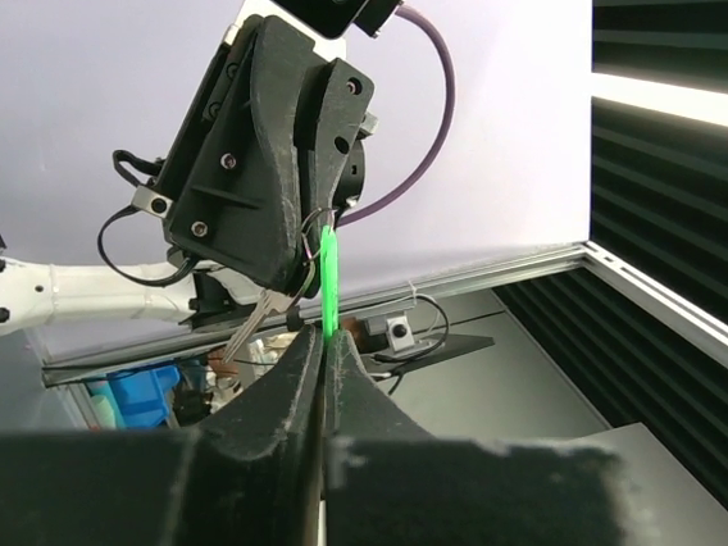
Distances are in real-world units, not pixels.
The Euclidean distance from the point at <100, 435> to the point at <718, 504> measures 307.5 cm.
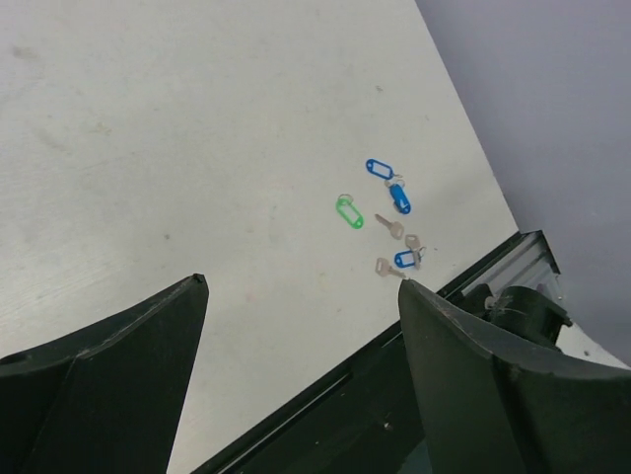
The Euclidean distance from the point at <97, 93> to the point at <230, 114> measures 14.3 cm.
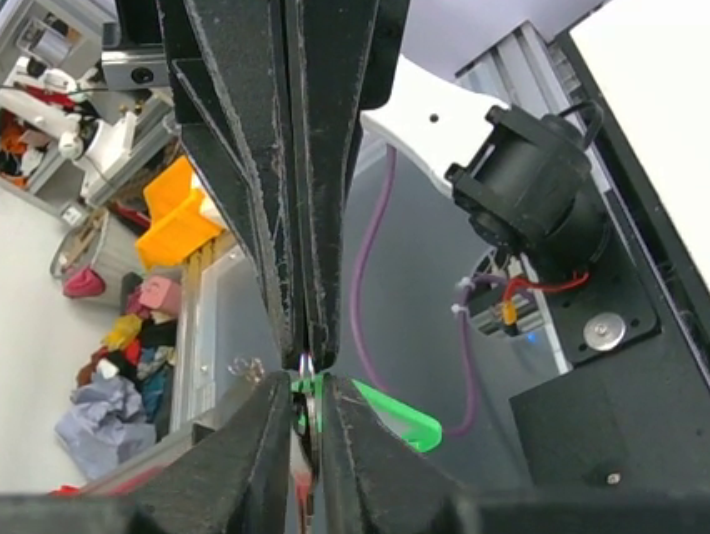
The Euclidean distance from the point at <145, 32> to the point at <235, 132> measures 6.6 cm.
